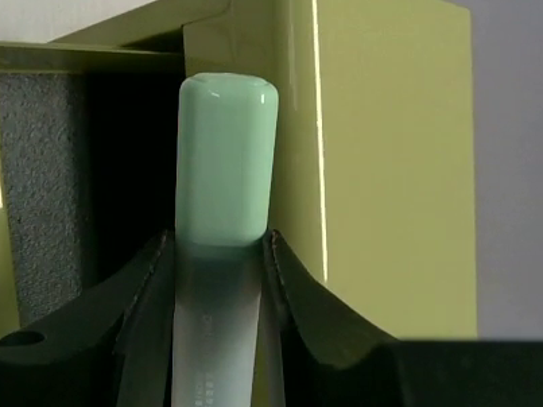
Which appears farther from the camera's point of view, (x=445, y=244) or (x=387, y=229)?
(x=445, y=244)

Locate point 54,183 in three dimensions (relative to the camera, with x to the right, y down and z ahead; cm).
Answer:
(-10.0, -0.9, 23.7)

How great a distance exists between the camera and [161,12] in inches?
8.55

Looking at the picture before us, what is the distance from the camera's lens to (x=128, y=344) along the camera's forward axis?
3.07 inches

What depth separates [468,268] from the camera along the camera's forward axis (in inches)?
10.81

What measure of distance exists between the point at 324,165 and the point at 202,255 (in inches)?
2.65

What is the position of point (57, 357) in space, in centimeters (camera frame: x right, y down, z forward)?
(-2.5, 1.8, 6.0)

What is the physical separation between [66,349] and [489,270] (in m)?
0.459

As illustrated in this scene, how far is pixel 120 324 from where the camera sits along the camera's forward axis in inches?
3.24

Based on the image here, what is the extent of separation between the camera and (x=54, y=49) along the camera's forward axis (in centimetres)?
18.5

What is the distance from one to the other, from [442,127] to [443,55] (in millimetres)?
33

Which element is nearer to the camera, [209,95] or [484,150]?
[209,95]

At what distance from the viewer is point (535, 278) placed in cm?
44.6

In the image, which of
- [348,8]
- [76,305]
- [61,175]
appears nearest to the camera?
[76,305]

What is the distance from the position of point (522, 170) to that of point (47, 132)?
1.233 ft

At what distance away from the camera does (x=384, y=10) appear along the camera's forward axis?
20.9 cm

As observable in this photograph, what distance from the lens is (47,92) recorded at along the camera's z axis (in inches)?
9.11

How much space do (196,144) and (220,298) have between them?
0.134 feet

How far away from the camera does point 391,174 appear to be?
0.712 feet

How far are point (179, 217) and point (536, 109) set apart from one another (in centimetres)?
39.2

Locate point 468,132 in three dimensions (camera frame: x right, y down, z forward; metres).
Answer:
(0.098, -0.036, 0.268)

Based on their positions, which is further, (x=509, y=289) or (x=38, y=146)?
(x=509, y=289)

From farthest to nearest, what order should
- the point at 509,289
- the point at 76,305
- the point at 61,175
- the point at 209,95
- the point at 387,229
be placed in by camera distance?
the point at 509,289, the point at 61,175, the point at 387,229, the point at 209,95, the point at 76,305
